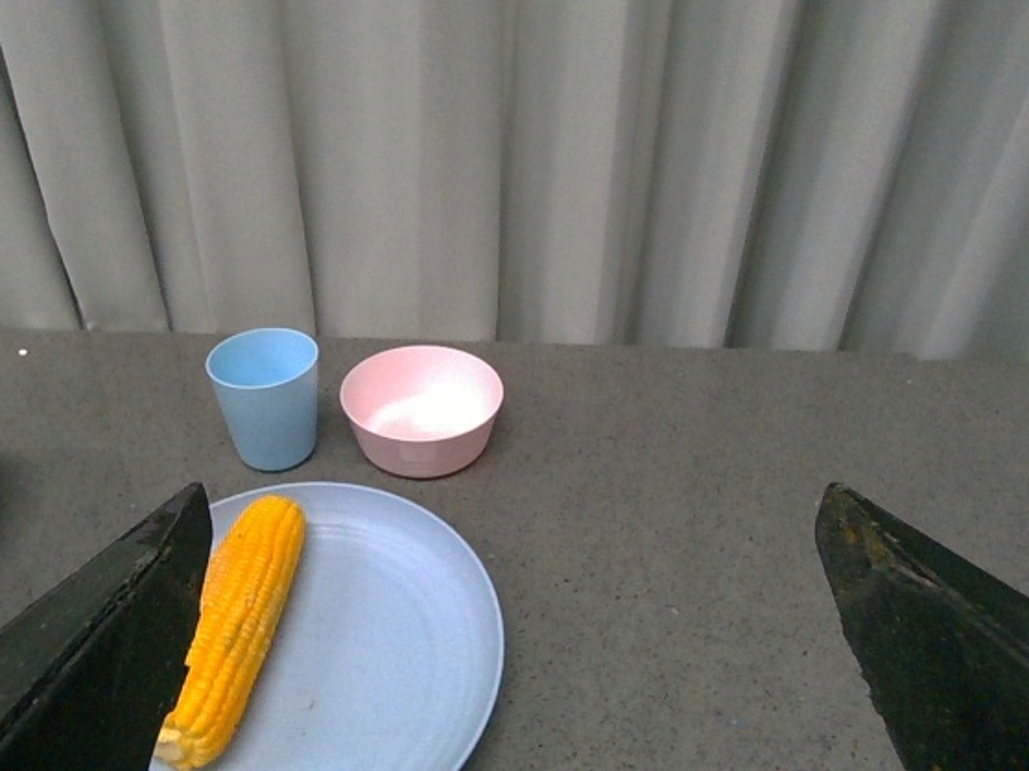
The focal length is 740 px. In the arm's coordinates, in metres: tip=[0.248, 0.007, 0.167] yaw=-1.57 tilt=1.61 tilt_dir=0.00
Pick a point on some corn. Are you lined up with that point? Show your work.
Corn: at (238, 626)
Going straight down, the gripper lands: below the image
Gap right in the image ≈ -0.115 m
Gap up in the image ≈ 0.177 m
Image right, in the arm's axes = (cos(yaw), sin(yaw)) = (cos(-1.57), sin(-1.57)) = (0.001, -1.000)
Image up, in the arm's axes = (-sin(yaw), cos(yaw)) = (1.000, 0.001)
Move = gap right × image right + gap up × image up = -0.115 × (0.001, -1.000) + 0.177 × (1.000, 0.001) = (0.177, 0.115) m
Goal = tip + move = (0.248, 0.007) + (0.177, 0.115) = (0.425, 0.122) m
Length of the move = √(0.177² + 0.115²) = 0.211 m
Lined up (within 0.02 m)? 0.211 ≥ 0.02, so no
